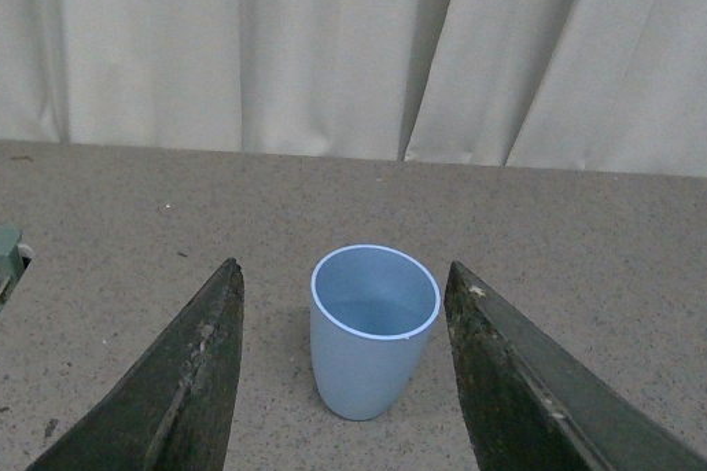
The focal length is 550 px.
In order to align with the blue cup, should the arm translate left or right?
Right, judging by the image.

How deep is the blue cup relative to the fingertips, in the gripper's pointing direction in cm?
14.1 cm in the pointing direction.

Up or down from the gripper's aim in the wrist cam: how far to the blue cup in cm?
Estimate: 17.1 cm down.

